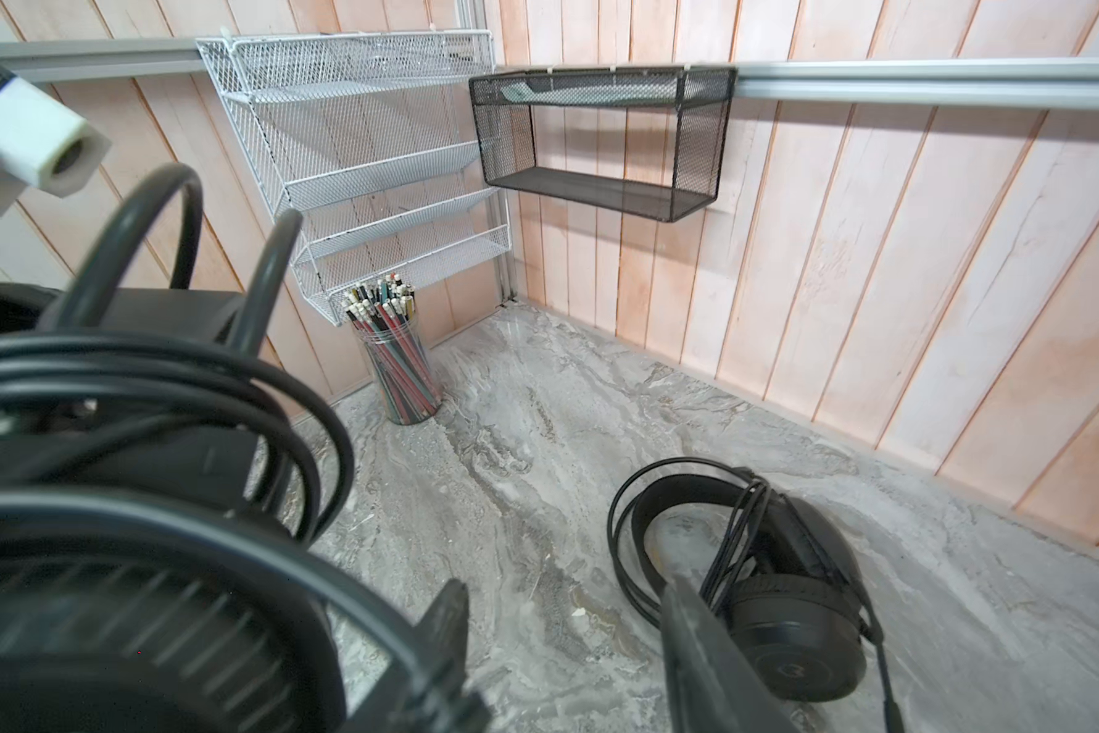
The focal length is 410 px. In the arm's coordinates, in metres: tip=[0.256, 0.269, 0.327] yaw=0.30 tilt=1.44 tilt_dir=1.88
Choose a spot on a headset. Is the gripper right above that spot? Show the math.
Headset: at (783, 590)
Where the gripper would land: below the picture
Offset right in the picture: about 0.152 m
Offset up in the picture: about 0.111 m
Picture right, in the arm's axes = (cos(yaw), sin(yaw)) = (cos(0.30), sin(0.30)) = (0.955, 0.296)
Picture up, in the arm's axes = (-sin(yaw), cos(yaw)) = (-0.296, 0.955)
Move = offset right * picture right + offset up * picture up = 0.152 * (0.955, 0.296) + 0.111 * (-0.296, 0.955) = (0.112, 0.151) m
Goal = tip + move = (0.256, 0.269) + (0.112, 0.151) = (0.368, 0.420) m
Length of the move = sqrt(0.112^2 + 0.151^2) = 0.188 m
Lined up (within 0.02 m)? 0.188 >= 0.02, so no
